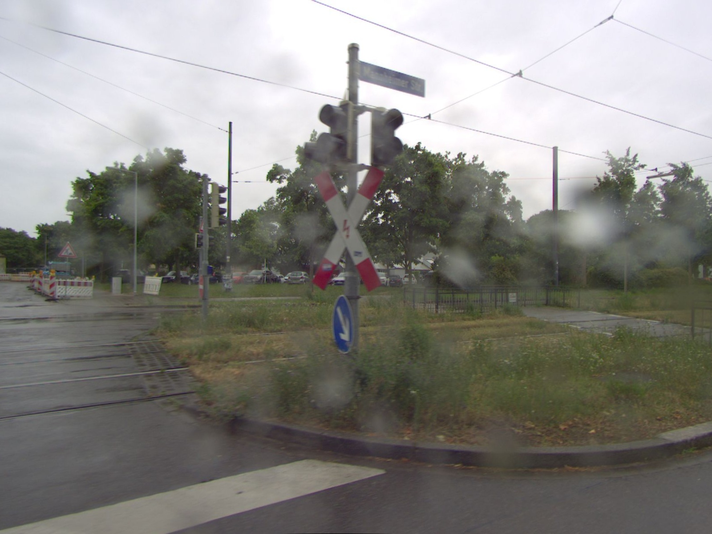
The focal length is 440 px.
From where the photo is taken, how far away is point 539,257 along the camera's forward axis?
36133mm

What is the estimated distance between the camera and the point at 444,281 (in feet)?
111

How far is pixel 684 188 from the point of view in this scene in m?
24.2

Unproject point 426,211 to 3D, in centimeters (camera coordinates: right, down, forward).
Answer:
(456, -348, 2883)

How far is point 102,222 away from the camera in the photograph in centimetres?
3142

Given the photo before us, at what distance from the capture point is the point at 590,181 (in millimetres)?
23116

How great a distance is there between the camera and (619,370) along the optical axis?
6.51m

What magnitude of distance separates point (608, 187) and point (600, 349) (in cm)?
1792

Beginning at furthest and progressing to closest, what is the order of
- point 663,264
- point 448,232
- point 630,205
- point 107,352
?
point 663,264
point 448,232
point 107,352
point 630,205

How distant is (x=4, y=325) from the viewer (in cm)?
1012

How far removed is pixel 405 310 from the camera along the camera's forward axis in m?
13.8

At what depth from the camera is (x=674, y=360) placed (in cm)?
575

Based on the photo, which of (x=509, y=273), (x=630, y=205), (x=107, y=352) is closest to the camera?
(x=630, y=205)

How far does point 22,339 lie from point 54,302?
16541mm

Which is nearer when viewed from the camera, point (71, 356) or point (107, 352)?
point (71, 356)

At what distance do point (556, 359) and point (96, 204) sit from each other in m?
35.1

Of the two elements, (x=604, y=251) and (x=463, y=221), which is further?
(x=604, y=251)

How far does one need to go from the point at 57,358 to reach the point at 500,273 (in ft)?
96.5

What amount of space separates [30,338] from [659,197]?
29020 mm

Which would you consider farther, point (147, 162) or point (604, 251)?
point (604, 251)

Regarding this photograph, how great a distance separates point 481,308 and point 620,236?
1180 centimetres

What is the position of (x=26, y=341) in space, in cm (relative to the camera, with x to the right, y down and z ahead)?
(-640, 140, 825)

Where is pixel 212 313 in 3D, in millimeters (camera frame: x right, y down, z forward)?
(-3714, 1172, 11182)
